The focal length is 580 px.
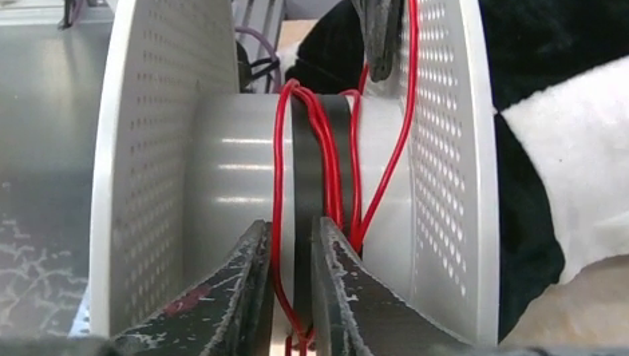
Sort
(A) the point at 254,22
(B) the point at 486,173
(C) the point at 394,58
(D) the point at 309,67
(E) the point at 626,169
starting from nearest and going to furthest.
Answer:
1. (B) the point at 486,173
2. (C) the point at 394,58
3. (E) the point at 626,169
4. (D) the point at 309,67
5. (A) the point at 254,22

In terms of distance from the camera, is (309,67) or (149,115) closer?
(149,115)

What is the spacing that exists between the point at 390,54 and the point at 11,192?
1.771ft

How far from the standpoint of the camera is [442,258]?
0.12 meters

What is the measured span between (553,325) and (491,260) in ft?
1.34

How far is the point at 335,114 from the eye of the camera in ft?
0.54

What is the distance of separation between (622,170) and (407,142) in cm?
29.3

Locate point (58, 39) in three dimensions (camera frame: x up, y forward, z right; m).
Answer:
(0.188, 0.771, -0.348)

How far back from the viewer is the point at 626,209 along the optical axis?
1.298ft

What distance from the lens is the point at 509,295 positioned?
0.39 meters

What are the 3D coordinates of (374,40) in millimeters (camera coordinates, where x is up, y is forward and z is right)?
(41, 173, 18)

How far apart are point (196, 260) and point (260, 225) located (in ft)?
0.07

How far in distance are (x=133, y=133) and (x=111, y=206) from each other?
1.8cm

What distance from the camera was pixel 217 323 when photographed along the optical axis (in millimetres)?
84

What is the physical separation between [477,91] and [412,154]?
0.05 metres

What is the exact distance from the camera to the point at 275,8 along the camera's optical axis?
782 millimetres

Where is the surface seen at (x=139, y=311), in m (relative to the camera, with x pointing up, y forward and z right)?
(-0.025, 0.110, -0.033)

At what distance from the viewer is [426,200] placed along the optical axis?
136mm

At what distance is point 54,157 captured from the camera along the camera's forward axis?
0.62 metres

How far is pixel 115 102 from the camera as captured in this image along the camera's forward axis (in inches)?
3.98

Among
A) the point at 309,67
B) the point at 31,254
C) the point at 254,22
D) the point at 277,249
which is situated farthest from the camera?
the point at 254,22

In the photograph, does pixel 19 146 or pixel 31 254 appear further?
pixel 19 146

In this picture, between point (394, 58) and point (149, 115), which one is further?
point (394, 58)
